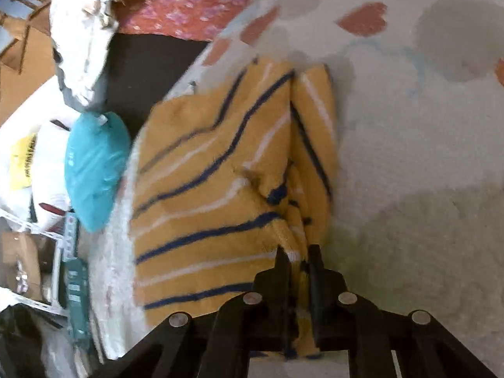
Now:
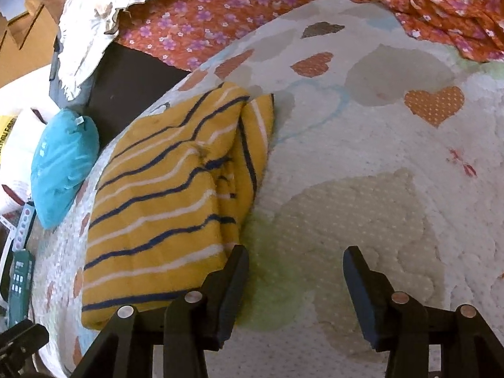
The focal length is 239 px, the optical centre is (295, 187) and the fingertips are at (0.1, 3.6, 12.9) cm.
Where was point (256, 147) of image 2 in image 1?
[321, 140]
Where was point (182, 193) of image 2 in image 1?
[246, 232]
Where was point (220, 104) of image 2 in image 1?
[262, 88]
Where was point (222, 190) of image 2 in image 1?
[294, 222]
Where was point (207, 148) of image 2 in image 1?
[258, 170]
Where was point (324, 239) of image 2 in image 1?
[422, 272]
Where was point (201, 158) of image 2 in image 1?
[255, 188]
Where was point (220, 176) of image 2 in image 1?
[288, 204]
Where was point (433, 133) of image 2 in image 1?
out of view
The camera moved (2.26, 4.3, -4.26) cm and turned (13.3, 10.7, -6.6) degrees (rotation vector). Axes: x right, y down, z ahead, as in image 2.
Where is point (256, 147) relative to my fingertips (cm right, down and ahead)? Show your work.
In image 1: (321, 140)
Lens distortion: small
With the camera's turn undone = (321, 140) rotated by (-13.3, -10.7, 6.6) degrees = (278, 197)
Shift in y = 197 - 147 = 50 px
Pixels from centre = 197 - 187 = 10 px
Depth = (focal length · move down - pixels from centre · move ahead) / shift = (239 · 4.3 - 10 · (-4.26)) / 50 = (1027.7 - (-42.6)) / 50 = 1070.3 / 50 = 21.4 cm
Right of the camera = (x - centre x) · depth / focal length = (256 - 295) · 21.4 / 239 = -3.5 cm
Down from the camera = (y - centre y) · depth / focal length = (147 - 187) · 21.4 / 239 = -3.6 cm
From the fingertips = (right, down, depth) - fingertips = (-3.5, -3.6, 21.4) - (0.1, 3.6, 12.9) = (-3.6, -7.2, 8.5) cm
If I closed now, would that point be between the fingertips? no
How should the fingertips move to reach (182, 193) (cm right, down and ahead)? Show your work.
In image 1: (246, 232)
Lens distortion: small
With the camera's turn undone = (246, 232) rotated by (-13.3, -10.7, 6.6) degrees = (182, 288)
Shift in y = 288 - 193 = 95 px
Pixels from centre = 288 - 187 = 101 px
Depth = (focal length · move down - pixels from centre · move ahead) / shift = (239 · 4.3 - 101 · (-4.26)) / 95 = (1027.7 - (-430.26)) / 95 = 1457.96 / 95 = 15.3 cm
Right of the camera ≈ -7.8 cm
Down from the camera ≈ 0.4 cm
From the fingertips = (right, down, depth) - fingertips = (-7.8, 0.4, 15.3) - (0.1, 3.6, 12.9) = (-7.9, -3.2, 2.4) cm
If I closed now, would that point be between the fingertips? no
